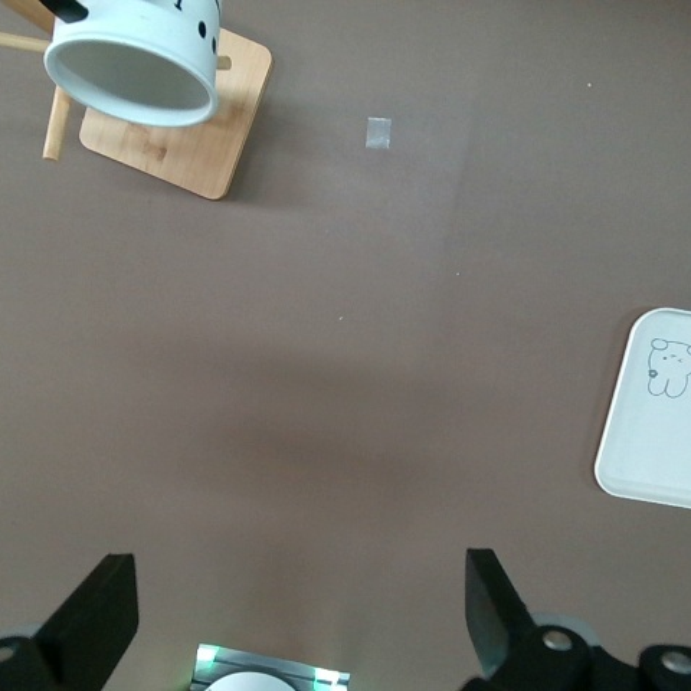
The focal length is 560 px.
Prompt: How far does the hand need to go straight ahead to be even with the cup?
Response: 21.7 centimeters

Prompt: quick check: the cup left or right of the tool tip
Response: left

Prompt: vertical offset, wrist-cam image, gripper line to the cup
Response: up 22.3 centimeters

